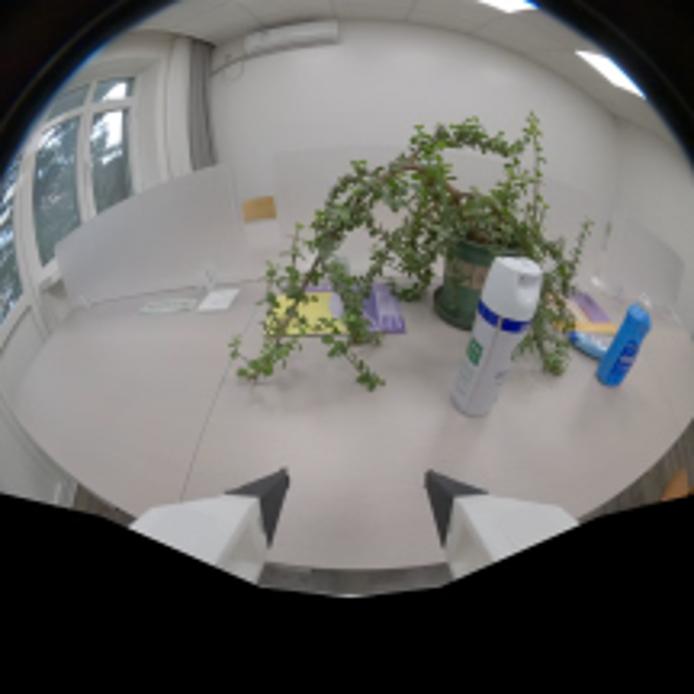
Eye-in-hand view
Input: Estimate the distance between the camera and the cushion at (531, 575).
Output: not in view
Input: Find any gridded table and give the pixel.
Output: no gridded table in view
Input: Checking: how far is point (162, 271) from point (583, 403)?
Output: 102.9 cm
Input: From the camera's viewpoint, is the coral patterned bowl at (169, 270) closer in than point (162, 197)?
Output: not in frame
